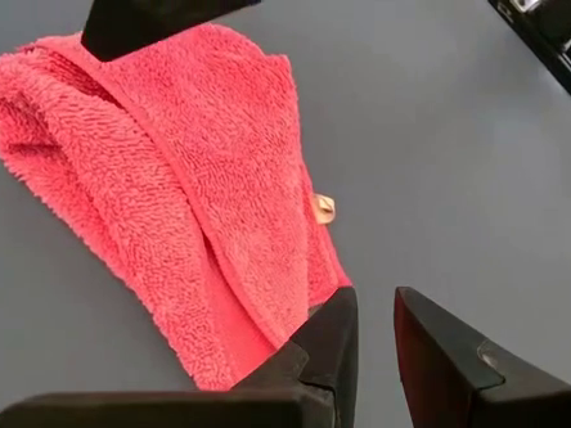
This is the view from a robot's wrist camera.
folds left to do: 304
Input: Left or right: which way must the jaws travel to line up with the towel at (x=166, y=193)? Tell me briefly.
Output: Left, no doubt.
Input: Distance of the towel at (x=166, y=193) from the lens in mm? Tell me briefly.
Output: Somewhere near 212 mm.
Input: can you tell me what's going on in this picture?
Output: a robot gripper is hovering over a grey surface with a crumpled reddish-pink towel lying on it.
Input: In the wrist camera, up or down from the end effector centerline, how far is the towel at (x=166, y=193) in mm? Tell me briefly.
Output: About 4 mm up.
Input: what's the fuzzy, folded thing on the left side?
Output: it's a reddish-pink towel or cloth.
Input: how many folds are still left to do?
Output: 304 folds
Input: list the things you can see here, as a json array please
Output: ["reddish-pink towel", "small pale tag", "black gripper fingers", "grey surface", "black object with metallic parts in the top right corner"]
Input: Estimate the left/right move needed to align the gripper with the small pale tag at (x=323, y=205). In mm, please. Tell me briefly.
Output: Best guess: 20 mm to the left.
